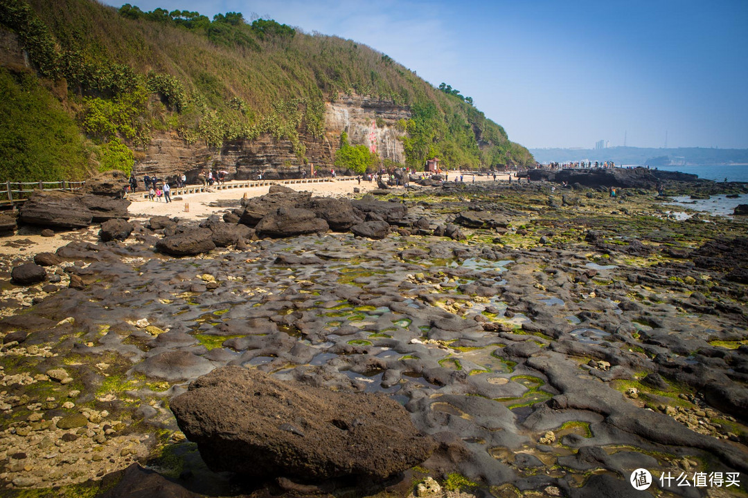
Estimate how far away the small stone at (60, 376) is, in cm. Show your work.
Opposite edges: (46, 371), (72, 380)
Physical size ≈ 42.7 cm
Apparent size = √((72 - 46)² + (380 - 371)²) = 28 px
Focal length ≈ 420 px
Distance from the camera = focal length × physical size / apparent size = 420 × 42.7 / 28 = 640.5 cm
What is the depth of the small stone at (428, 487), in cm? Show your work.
Opposite edges: (416, 487), (441, 487)
Physical size ≈ 27.6 cm
Apparent size = 441 - 416 = 25 px
Distance from the camera = focal length × physical size / apparent size = 420 × 27.6 / 25 = 463.7 cm
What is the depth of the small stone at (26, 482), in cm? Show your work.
Opposite edges: (11, 481), (40, 481)
Physical size ≈ 30.9 cm
Apparent size = 40 - 11 = 29 px
Distance from the camera = focal length × physical size / apparent size = 420 × 30.9 / 29 = 447.5 cm
